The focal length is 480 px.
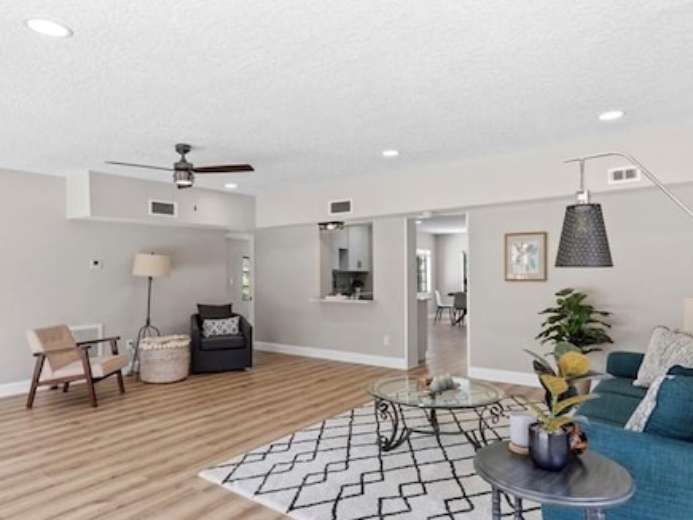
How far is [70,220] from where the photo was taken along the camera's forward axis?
552 cm

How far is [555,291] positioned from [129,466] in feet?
14.6

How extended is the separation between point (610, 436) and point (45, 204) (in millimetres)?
5753

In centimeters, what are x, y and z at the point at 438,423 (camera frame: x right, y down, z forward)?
(77, 137, 399)

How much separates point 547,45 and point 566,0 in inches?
17.2

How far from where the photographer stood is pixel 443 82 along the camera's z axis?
3062 millimetres

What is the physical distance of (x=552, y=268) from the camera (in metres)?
5.33

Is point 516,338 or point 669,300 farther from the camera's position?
point 516,338

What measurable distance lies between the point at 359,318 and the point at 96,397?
11.6 feet

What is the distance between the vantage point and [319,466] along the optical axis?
3130 mm

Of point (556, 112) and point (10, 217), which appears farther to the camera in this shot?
point (10, 217)

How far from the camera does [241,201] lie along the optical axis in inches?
272

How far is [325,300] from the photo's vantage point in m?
7.04

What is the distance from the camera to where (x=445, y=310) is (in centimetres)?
1313

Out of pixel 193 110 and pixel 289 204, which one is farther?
pixel 289 204

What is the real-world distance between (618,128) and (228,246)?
18.5ft

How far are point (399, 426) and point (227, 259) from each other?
460cm

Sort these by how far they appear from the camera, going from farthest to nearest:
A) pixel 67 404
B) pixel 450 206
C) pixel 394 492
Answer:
pixel 450 206
pixel 67 404
pixel 394 492

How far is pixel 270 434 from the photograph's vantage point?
12.3 ft

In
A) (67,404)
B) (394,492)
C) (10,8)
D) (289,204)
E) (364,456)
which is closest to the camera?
(10,8)

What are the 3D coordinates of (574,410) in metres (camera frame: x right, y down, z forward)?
(1.49, 0.99, 3.19)

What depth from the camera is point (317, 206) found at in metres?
6.47

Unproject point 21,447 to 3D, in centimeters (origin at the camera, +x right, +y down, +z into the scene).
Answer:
(-246, 142, 342)
